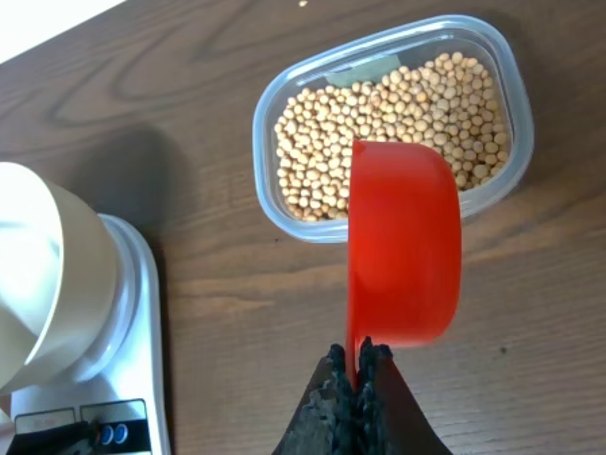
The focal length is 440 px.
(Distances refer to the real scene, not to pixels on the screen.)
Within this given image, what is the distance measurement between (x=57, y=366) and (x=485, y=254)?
299 mm

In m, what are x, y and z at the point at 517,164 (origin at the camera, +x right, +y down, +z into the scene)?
(0.108, -0.032, 0.211)

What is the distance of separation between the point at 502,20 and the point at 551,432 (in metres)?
0.276

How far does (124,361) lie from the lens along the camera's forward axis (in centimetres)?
35.1

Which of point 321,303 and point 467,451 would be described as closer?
point 467,451

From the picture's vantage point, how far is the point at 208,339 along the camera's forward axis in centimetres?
35.1

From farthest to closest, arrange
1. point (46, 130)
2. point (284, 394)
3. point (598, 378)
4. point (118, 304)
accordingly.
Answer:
point (46, 130) → point (118, 304) → point (284, 394) → point (598, 378)

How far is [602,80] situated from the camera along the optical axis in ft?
0.876

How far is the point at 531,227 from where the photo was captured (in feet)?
0.877

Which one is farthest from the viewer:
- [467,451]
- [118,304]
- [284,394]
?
[118,304]

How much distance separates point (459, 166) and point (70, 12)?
1.510 ft

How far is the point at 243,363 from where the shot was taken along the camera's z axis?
1.095 feet

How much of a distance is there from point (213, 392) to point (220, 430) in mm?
28

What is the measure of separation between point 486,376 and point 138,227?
1.026 ft

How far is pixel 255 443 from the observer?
0.316 m

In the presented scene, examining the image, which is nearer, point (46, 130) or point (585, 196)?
point (585, 196)

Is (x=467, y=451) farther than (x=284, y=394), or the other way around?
(x=284, y=394)

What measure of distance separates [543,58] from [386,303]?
273 millimetres

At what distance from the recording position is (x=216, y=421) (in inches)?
13.13

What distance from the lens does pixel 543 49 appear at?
0.943 ft

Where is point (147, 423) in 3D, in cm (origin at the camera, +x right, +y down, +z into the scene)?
(-11.4, 14.6, 33.4)

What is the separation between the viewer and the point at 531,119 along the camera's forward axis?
0.214 metres

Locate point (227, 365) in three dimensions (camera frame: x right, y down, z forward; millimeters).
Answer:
(-57, 105, 339)
